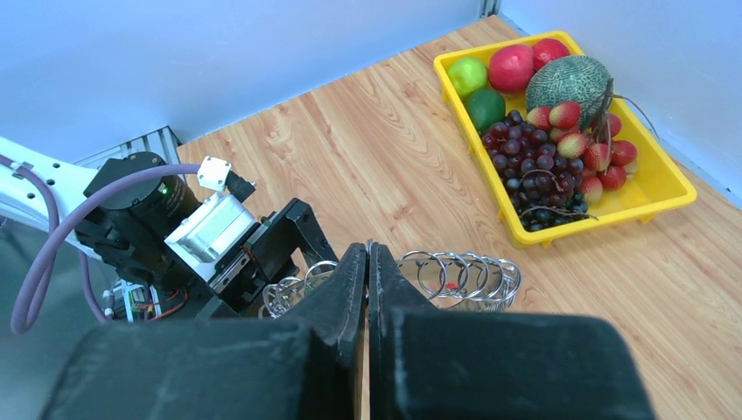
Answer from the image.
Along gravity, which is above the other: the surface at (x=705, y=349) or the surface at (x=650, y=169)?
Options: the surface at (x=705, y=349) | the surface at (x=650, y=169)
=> the surface at (x=650, y=169)
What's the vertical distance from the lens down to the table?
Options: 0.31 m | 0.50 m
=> 0.50 m
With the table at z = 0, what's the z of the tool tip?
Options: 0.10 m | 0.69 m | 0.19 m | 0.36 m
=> 0.36 m
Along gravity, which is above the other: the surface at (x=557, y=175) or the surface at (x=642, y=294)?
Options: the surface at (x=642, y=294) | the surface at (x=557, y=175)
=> the surface at (x=557, y=175)
